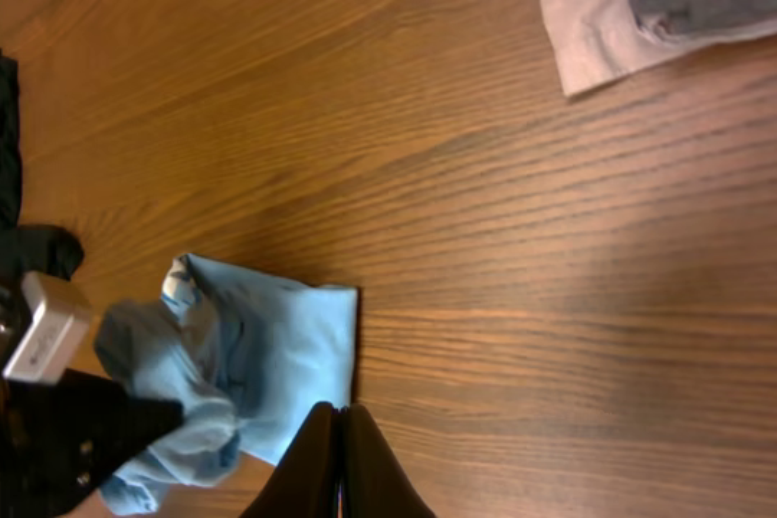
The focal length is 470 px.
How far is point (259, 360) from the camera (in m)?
0.415
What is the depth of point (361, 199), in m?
0.358
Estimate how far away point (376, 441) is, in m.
0.074
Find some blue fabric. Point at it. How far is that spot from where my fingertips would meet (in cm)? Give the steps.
Where the fingertips would meet: pixel (337, 428), depth: about 9.5 cm
Blue fabric: pixel (238, 347), depth: about 42.0 cm
Ahead = object depth - fingertip depth = 42.0 - 9.5 = 32.5 cm
Right of the fingertips: about -9.0 cm
Down from the fingertips: about 4.7 cm
Total distance = sqrt(ahead^2 + right^2 + down^2) = sqrt(32.5^2 + (-9.0)^2 + 4.7^2) = 34.0 cm
